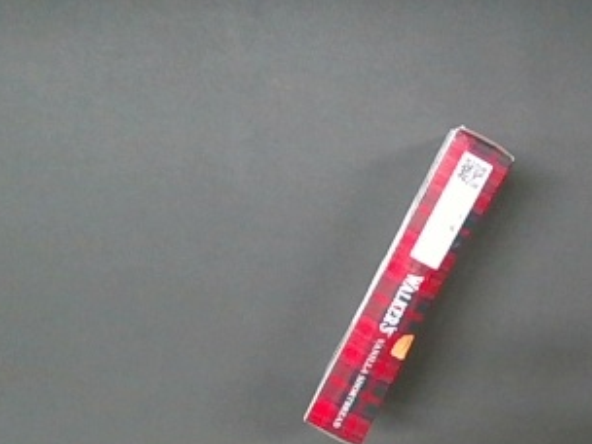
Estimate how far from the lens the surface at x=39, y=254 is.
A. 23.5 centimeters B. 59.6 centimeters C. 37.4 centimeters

B

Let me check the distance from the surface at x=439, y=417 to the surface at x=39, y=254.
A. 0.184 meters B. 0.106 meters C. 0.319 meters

C

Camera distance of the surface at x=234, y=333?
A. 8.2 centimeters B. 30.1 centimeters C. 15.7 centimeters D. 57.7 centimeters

D

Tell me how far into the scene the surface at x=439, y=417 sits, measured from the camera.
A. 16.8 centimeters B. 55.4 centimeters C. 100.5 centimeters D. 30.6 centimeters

B

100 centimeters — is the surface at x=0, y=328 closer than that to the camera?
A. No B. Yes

B

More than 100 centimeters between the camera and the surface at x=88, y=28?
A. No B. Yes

A

